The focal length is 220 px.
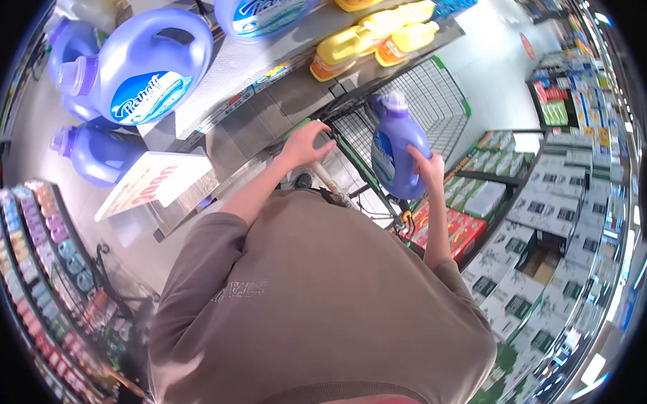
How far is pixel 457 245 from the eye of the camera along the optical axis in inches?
39.52

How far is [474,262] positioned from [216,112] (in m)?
1.187

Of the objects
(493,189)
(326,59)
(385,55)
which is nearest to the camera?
(326,59)

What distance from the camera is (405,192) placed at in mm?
577

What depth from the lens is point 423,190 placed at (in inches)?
21.04

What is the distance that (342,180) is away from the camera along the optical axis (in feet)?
4.841

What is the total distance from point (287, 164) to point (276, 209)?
0.102 meters

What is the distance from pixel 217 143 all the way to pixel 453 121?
1068mm

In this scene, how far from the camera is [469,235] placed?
0.996 meters

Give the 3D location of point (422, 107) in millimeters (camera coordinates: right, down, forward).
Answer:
(554, -525, 1046)

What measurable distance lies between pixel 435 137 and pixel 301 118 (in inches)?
28.87

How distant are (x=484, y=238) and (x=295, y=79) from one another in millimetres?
1160

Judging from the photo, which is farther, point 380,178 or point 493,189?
point 493,189

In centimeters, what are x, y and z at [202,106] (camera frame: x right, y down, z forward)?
(-25.2, -19.6, 37.0)

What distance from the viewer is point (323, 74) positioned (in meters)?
0.543

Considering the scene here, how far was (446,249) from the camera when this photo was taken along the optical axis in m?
0.419

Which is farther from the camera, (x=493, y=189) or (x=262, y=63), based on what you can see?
(x=493, y=189)

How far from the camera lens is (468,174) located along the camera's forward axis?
54.98 inches

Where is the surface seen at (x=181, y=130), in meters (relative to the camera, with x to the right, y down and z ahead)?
(-0.302, -0.150, 0.372)

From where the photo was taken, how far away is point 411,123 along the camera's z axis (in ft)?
1.592

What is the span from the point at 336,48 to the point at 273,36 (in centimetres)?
14.6

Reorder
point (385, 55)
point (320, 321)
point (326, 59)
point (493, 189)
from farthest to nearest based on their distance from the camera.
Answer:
point (493, 189)
point (385, 55)
point (326, 59)
point (320, 321)

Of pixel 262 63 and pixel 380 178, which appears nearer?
pixel 262 63
